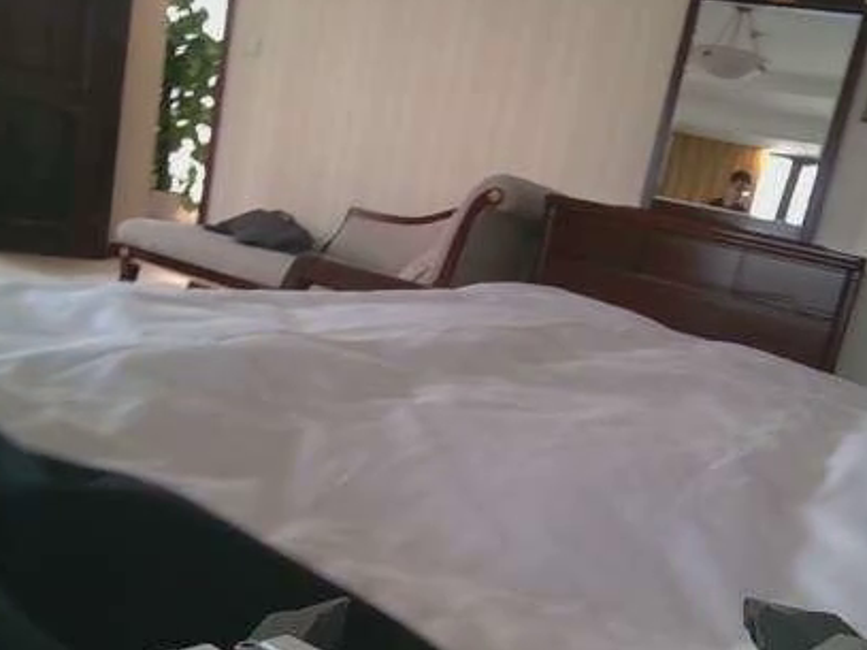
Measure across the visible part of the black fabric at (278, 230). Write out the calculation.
Actual size ≈ 38.3 cm
Edge pixels: (228, 219), (312, 238)
Apparent size = √((312 - 228)² + (238 - 219)²) = 86 px
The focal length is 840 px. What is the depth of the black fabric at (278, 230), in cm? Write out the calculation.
Distance from the camera = focal length × actual size / apparent size = 840 × 38.3 / 86 = 374.1 cm
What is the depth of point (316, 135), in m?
4.07
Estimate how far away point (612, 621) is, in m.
0.35
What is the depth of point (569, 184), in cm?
357.5
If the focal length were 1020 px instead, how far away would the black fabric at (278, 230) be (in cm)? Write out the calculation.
Distance from the camera = focal length × actual size / apparent size = 1020 × 38.3 / 86 = 454.3 cm
